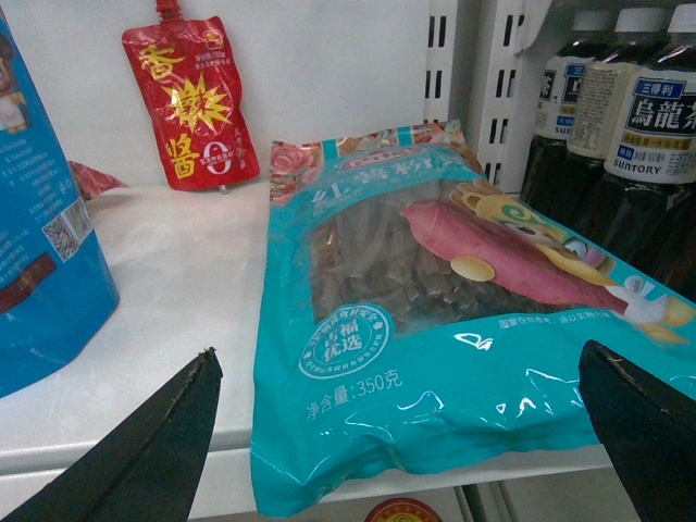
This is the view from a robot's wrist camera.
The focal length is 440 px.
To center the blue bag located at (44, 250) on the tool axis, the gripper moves 16.0 centimetres left and 2.7 centimetres down.
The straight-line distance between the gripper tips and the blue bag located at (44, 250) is 19.7 centimetres.
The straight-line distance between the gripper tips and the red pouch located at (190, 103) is 39.6 centimetres.
